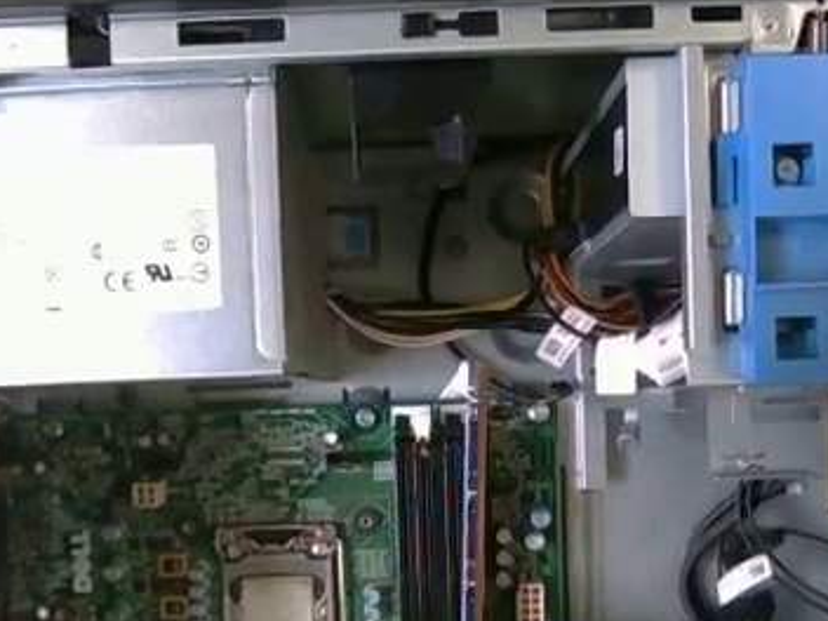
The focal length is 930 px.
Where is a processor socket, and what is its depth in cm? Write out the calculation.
Position in the image: (285, 570)
Edges: (225, 609), (344, 599)
Size in pixels = √((344 - 225)² + (609 - 599)²) = 119 px
True size ≈ 5.0 cm
Distance from the camera = focal length × true size / size in pixels = 930 × 5.0 / 119 = 39.1 cm
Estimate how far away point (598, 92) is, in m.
0.281
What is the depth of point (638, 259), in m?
0.323
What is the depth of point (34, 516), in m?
0.393
